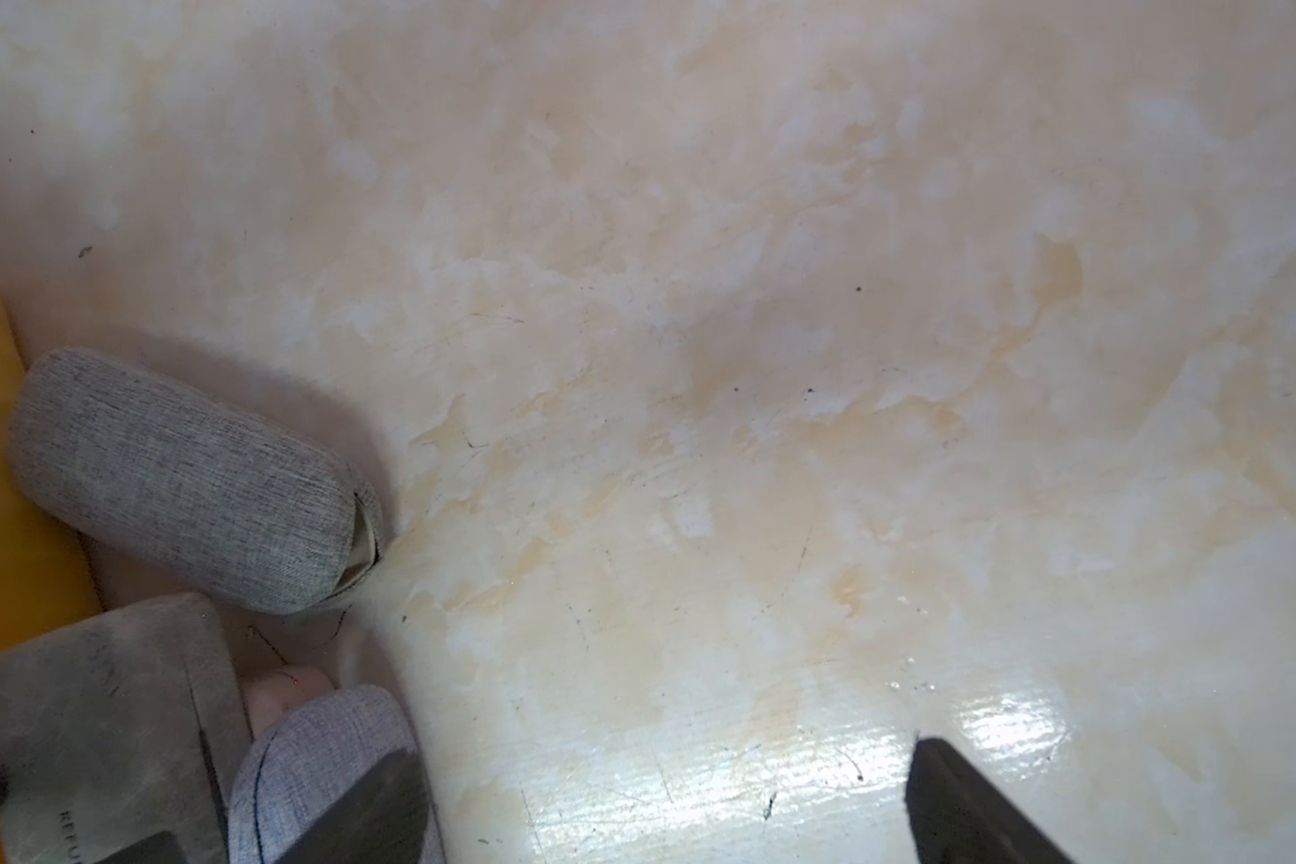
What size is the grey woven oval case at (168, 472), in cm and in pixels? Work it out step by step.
True size ≈ 15.3 cm
Edge pixels: (16, 401), (370, 568)
Apparent size = √((370 − 16)² + (568 − 401)²) = 391 px
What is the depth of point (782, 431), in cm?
20.8
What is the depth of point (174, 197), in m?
0.26
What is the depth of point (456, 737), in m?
0.23
